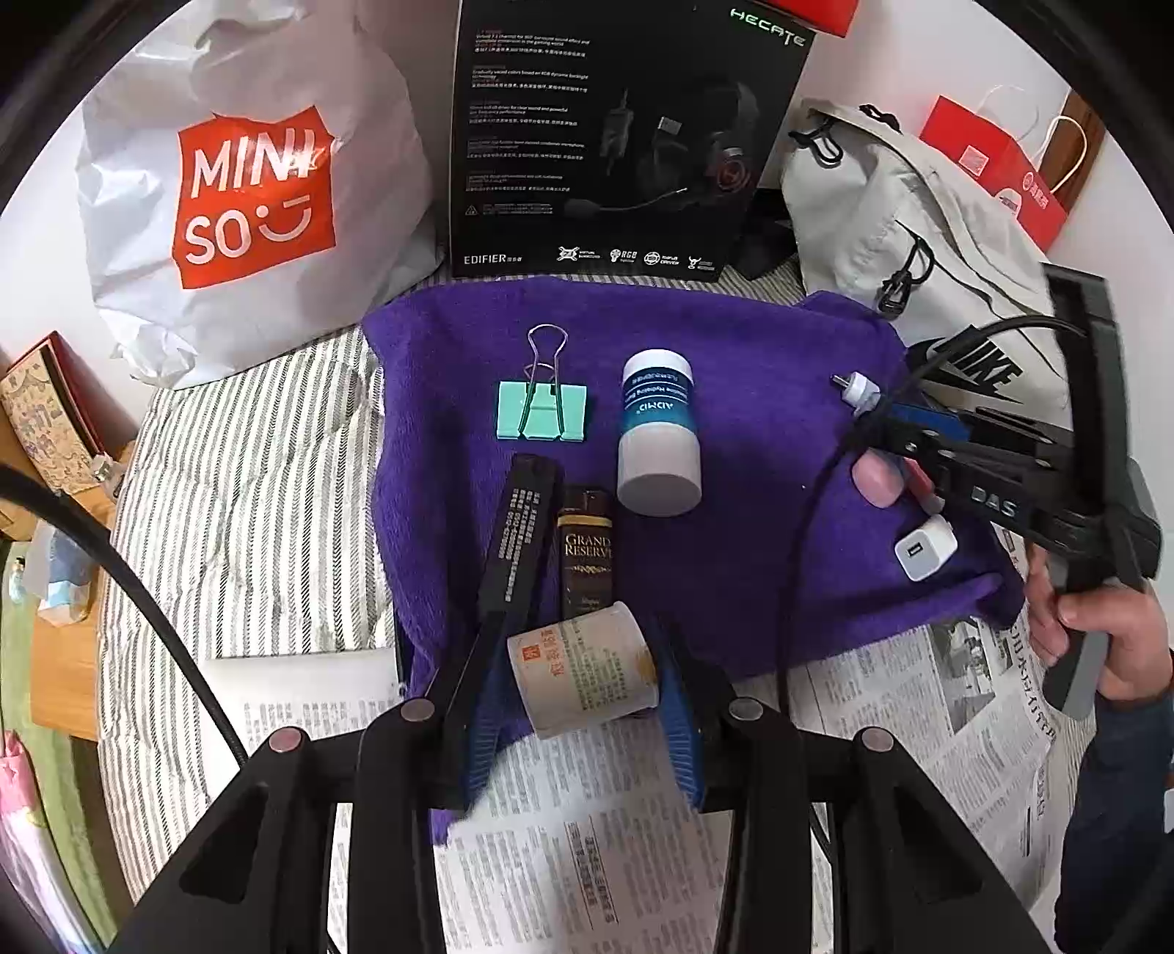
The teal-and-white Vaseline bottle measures 0.032 metres across.
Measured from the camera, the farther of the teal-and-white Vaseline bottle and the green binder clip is the green binder clip.
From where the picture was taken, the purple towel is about 0.249 metres away.
